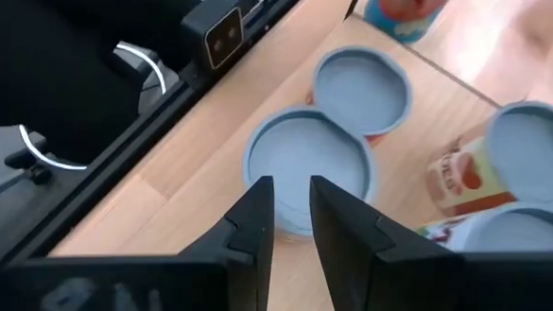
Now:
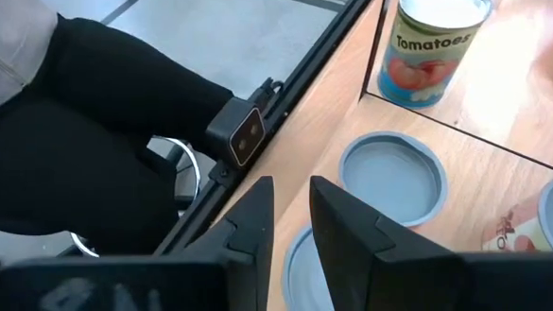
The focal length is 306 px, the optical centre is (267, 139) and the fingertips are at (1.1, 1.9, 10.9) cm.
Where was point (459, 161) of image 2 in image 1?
[426, 90]
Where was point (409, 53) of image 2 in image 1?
out of view
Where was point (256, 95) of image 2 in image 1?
out of view
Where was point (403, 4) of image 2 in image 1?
out of view
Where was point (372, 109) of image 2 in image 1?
[355, 29]
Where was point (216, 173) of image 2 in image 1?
[187, 74]
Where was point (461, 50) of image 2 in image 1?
out of view
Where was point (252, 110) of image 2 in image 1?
[234, 9]
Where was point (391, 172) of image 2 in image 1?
[363, 86]
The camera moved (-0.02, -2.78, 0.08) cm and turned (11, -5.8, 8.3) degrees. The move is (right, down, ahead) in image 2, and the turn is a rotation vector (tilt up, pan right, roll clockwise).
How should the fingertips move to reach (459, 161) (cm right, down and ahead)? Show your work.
In image 1: (426, 90)
Lens distortion: small
Without the rotation = (426, 90) rotated by (-11, 5.8, -8.3) degrees = (459, 122)
Parallax in y = 122 - 161 = -39 px
Pixels from centre = 122 - 139 = -17 px
Depth = (focal length · move down - pixels from centre · move ahead) / parallax = (306 · (-2.78) - (-17) · 0.08) / (-39) = (-850.68 - (-1.36)) / (-39) = -849.32 / (-39) = 21.8 cm
Right of the camera ≈ 13.9 cm
Down from the camera ≈ 1.5 cm
From the fingertips = (right, down, depth) - fingertips = (13.9, 1.5, 21.8) - (1.1, 1.9, 10.9) = (12.8, -0.4, 10.9) cm
Would the fingertips close on that exact spot? no
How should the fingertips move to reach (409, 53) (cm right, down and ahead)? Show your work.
In image 1: out of view, so can't triangulate
Estimated depth ≈ 25.5 cm
Right of the camera ≈ 12.0 cm
Down from the camera ≈ -7.3 cm
From the fingertips = (right, down, depth) - fingertips = (12.0, -7.3, 25.5) - (1.1, 1.9, 10.9) = (10.9, -9.2, 14.6) cm
Would the fingertips close on that exact spot? no
